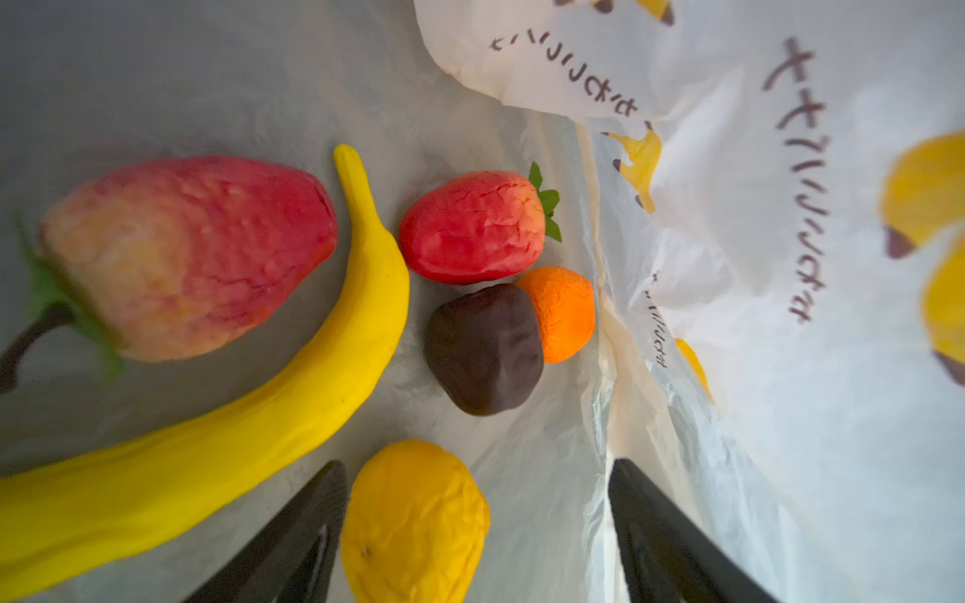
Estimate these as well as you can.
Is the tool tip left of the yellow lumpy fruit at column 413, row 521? no
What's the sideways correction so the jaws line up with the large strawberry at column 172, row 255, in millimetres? Looks like 77 mm left.
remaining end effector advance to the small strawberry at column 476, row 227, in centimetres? The small strawberry at column 476, row 227: 8.3 cm.
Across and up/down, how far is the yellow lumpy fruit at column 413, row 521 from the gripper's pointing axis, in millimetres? Move the gripper 24 mm left and 37 mm down.
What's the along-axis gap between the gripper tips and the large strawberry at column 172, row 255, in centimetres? 1.7 cm in the pointing direction.
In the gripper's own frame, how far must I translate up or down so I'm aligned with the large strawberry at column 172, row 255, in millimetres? The TCP, moving up or down in the gripper frame to center on the large strawberry at column 172, row 255, needs to go 59 mm up.
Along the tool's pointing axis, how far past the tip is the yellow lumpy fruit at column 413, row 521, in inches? About 0.5 in.
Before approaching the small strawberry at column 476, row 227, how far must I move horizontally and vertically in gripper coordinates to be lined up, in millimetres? The in-plane displacement from the gripper axis to the small strawberry at column 476, row 227 amounts to 1 mm left and 46 mm up.
